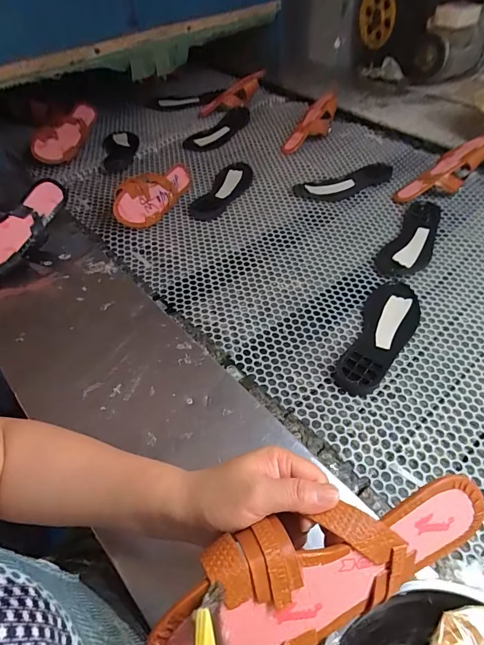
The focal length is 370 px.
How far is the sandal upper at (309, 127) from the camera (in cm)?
99.4
